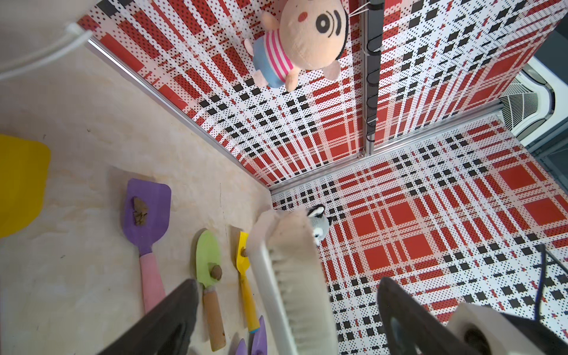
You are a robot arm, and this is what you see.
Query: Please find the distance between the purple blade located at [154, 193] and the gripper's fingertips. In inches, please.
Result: approx. 12 inches
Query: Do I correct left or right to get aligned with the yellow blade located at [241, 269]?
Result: left
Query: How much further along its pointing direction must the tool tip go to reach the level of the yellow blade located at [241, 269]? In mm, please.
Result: approx. 273 millimetres
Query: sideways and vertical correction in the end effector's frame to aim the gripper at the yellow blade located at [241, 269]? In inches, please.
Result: left: 4 inches, down: 13 inches
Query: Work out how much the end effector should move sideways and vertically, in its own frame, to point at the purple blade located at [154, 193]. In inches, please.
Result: left: 8 inches, down: 3 inches
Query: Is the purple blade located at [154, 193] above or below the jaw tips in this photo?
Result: above
